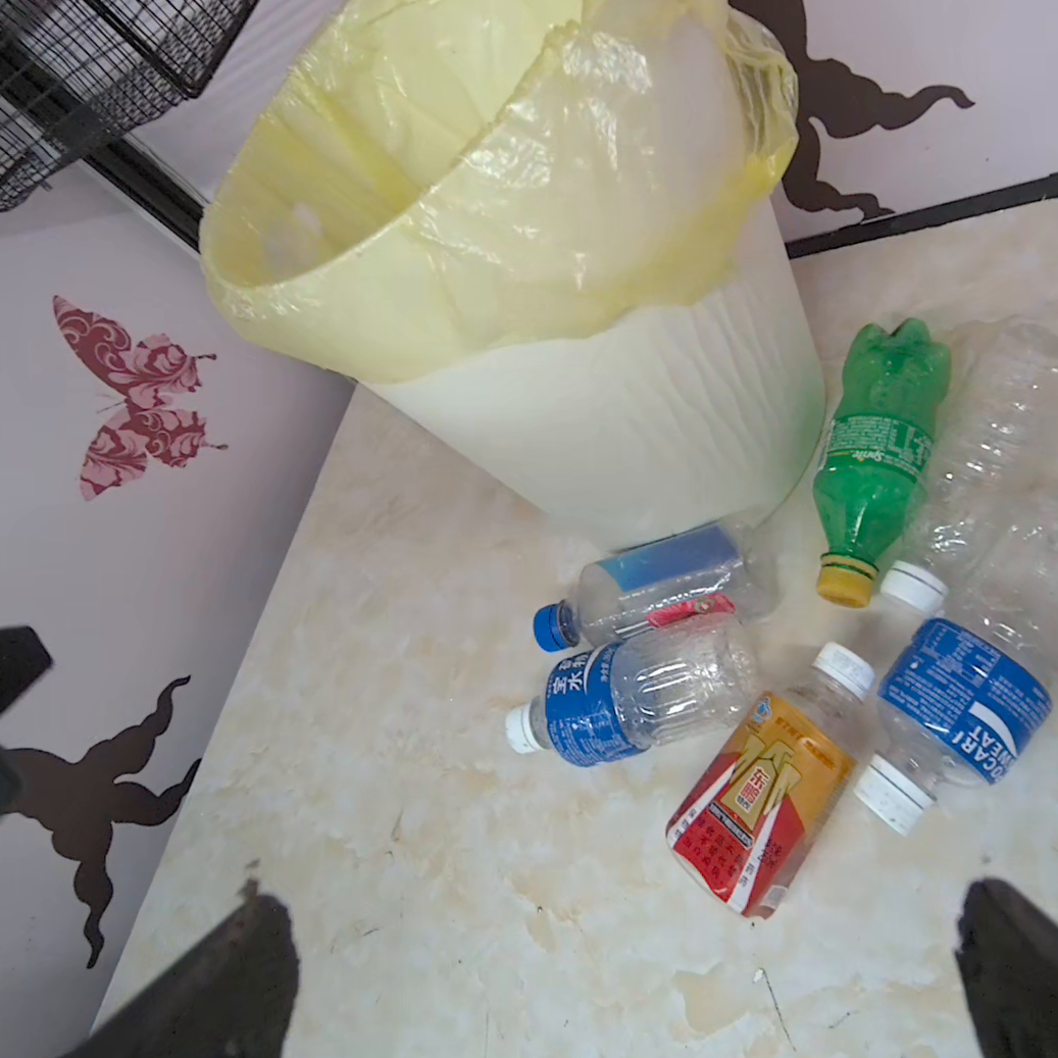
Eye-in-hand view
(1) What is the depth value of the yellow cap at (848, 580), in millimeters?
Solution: approximately 378mm
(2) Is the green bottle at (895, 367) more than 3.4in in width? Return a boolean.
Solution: false
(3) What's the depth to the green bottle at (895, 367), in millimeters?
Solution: approximately 400mm
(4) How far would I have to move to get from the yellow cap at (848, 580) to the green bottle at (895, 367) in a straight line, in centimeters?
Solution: approximately 12.1cm
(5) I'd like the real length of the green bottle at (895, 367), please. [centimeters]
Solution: approximately 16.5cm
